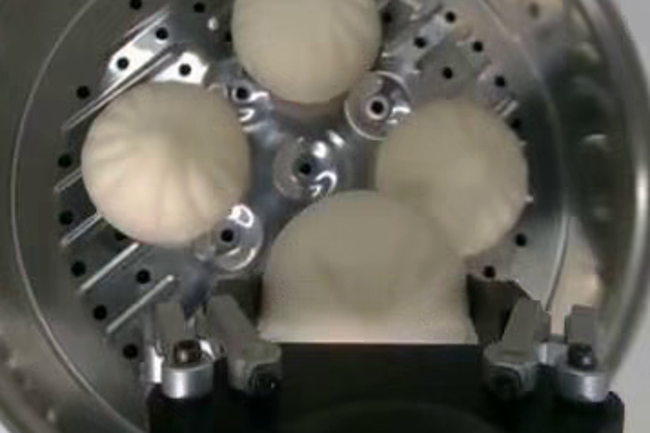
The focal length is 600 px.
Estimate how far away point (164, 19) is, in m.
0.317
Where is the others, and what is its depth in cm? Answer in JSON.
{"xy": [306, 22], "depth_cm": 27.6}
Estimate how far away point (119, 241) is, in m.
0.293
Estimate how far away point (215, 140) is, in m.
0.260
